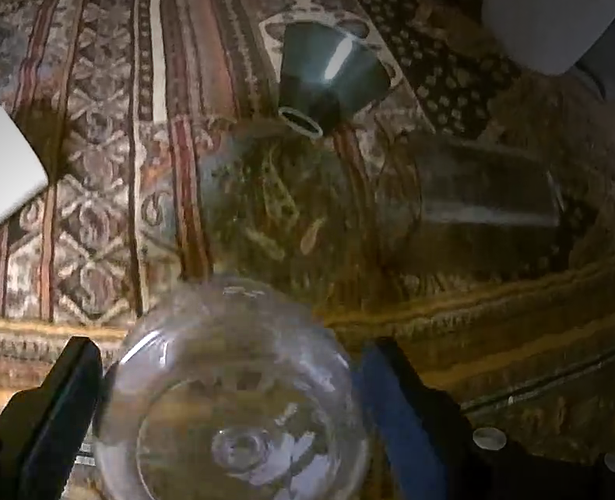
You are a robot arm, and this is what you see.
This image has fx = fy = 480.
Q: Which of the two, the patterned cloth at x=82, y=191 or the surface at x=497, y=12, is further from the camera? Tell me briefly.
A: Farther: the surface at x=497, y=12
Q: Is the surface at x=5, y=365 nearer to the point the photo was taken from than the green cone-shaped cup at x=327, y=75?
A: yes
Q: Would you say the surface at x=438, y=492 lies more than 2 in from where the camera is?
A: yes
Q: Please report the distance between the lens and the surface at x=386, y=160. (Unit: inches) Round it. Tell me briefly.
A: The camera is 12 in from the surface at x=386, y=160.
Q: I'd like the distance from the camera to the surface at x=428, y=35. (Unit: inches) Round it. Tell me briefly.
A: I'd say 15 in.
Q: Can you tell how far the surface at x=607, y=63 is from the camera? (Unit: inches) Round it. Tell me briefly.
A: I'd say 15 in.
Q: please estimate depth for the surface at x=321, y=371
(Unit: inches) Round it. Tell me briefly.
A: It's roughly 4 in from the lens.
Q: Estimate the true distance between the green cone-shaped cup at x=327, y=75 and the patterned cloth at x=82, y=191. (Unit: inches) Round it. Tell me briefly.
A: My estimate is 6 in.
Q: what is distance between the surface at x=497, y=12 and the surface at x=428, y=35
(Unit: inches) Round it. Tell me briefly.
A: Close to 3 in.
